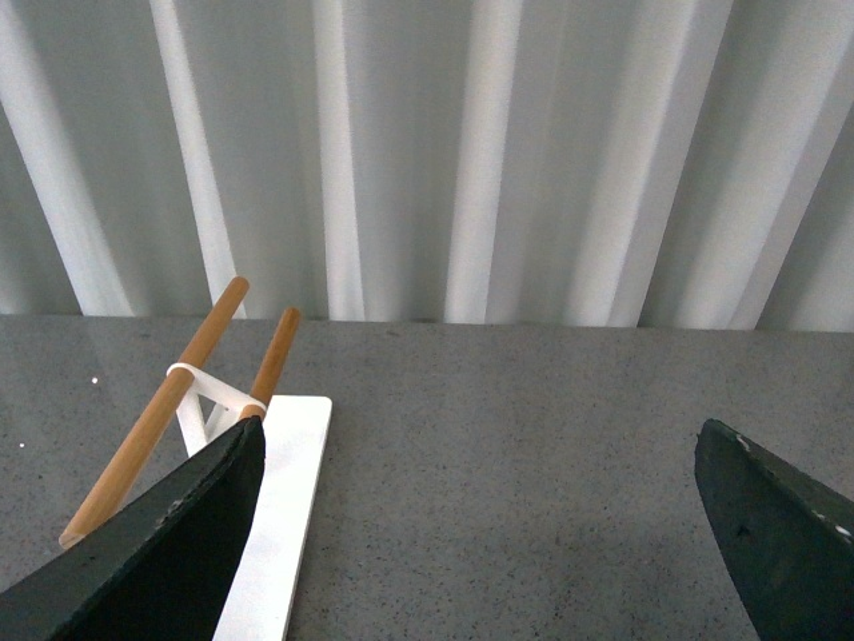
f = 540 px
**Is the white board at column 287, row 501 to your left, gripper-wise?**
Yes.

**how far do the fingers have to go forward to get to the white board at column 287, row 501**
0.212 m.

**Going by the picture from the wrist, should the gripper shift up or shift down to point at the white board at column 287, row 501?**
Down.

